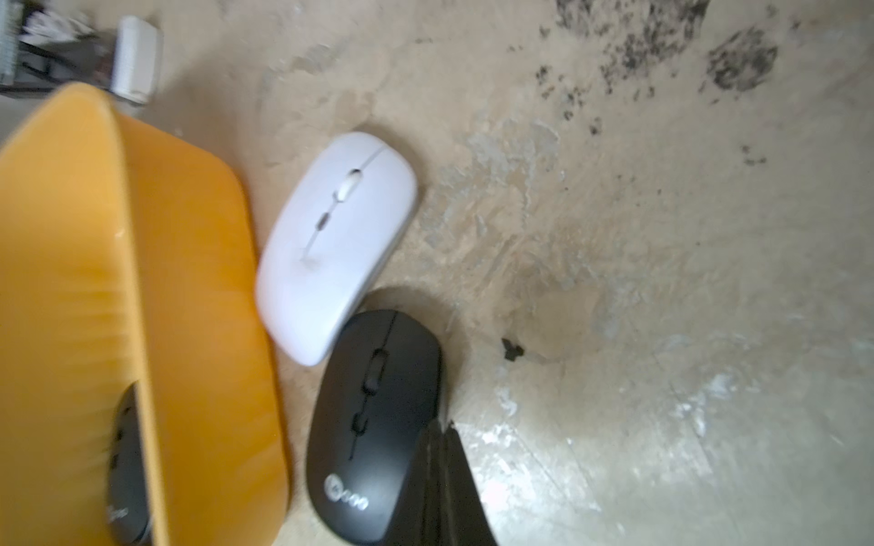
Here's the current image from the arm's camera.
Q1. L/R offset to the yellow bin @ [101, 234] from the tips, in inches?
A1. 9.4 inches left

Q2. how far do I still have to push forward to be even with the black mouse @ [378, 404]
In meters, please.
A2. 0.027 meters

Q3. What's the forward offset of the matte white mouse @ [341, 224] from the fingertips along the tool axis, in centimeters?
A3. 6.5 centimeters

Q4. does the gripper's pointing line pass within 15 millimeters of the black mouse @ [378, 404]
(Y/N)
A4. N

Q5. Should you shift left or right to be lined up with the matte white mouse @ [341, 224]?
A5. left

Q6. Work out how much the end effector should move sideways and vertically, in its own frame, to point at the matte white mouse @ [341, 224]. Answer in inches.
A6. 1.6 inches left / 1.8 inches up

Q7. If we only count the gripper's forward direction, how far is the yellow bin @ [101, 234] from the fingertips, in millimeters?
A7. 142 millimeters

